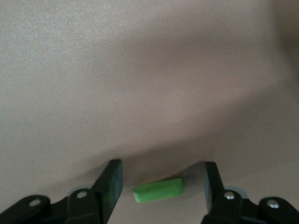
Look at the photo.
- the green bar at x=159, y=190 length: 3.3 centimeters
- the green bar at x=159, y=190 distance from lens: 15.1 centimeters
